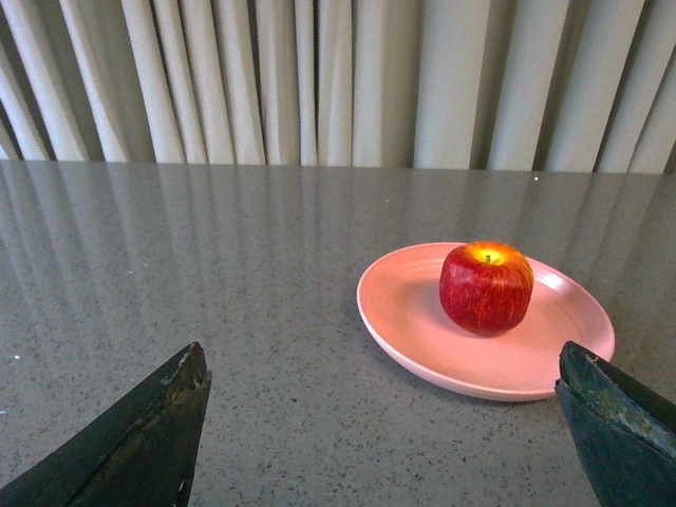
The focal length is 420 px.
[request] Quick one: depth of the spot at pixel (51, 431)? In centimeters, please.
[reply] It's roughly 26.0 centimeters from the lens.
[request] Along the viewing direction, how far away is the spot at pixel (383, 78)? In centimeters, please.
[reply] Somewhere near 66.7 centimeters.
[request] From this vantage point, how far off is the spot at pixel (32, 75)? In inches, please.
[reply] The spot at pixel (32, 75) sits about 26.4 inches away.
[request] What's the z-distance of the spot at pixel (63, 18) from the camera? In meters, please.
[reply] Somewhere near 0.650 meters.
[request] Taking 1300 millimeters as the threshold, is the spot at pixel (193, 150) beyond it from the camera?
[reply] Nope
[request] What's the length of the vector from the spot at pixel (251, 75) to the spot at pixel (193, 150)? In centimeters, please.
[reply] Looks like 16.8 centimeters.
